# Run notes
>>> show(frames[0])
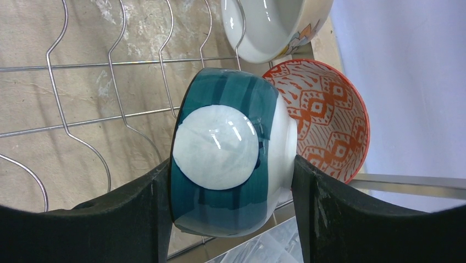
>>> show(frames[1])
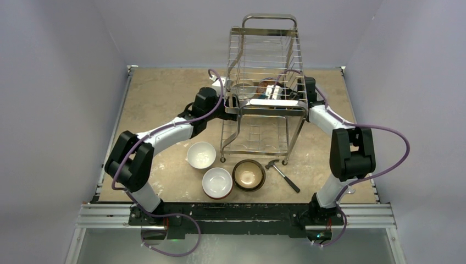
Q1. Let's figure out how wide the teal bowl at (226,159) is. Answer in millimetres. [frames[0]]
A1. 66

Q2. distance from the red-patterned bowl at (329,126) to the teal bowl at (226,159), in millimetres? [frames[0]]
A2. 157

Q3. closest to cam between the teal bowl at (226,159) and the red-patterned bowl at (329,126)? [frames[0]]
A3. teal bowl

